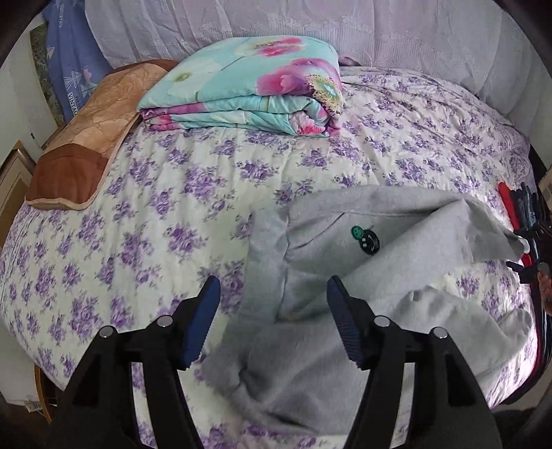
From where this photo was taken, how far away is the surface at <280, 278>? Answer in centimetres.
Estimated at 22.4 cm.

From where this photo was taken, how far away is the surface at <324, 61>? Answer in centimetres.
Estimated at 38.3 cm.

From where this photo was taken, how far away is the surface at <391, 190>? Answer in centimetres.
Estimated at 27.4 cm.

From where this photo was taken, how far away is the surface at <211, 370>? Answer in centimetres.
Estimated at 18.7 cm.

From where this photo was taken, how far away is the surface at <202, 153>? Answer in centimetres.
Estimated at 35.7 cm.

